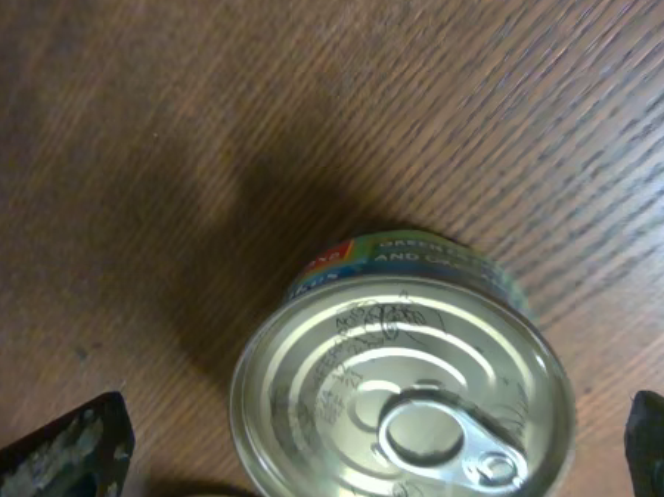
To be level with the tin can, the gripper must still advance 1.0 cm.
